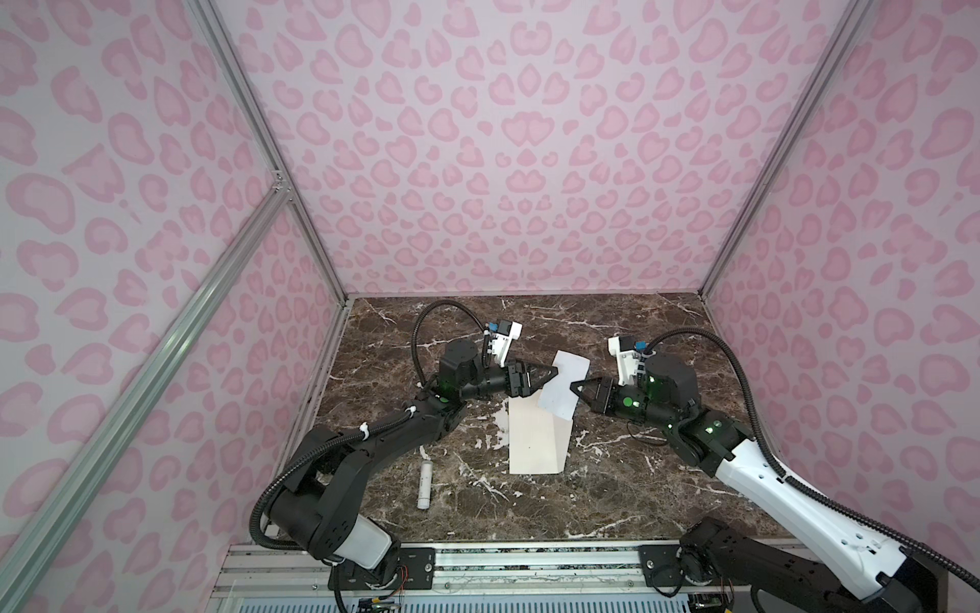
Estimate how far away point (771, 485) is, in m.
0.474
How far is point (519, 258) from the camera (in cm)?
117.2
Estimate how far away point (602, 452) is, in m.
0.902
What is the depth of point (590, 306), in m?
1.200
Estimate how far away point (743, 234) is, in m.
1.066
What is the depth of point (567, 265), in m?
1.194
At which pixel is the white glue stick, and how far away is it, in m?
(426, 472), 0.856 m
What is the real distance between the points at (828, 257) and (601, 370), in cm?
55.6
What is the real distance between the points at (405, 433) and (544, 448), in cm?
44.0
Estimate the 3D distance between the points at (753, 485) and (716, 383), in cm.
59.2
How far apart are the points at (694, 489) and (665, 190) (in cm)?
73.6
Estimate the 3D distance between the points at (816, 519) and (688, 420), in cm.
17.8
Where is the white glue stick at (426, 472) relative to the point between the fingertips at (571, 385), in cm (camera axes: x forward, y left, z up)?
12.0, 30.3, -21.3
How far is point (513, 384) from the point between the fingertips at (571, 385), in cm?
11.8
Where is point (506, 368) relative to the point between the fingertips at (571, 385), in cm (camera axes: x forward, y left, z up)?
-2.4, 12.6, 3.6
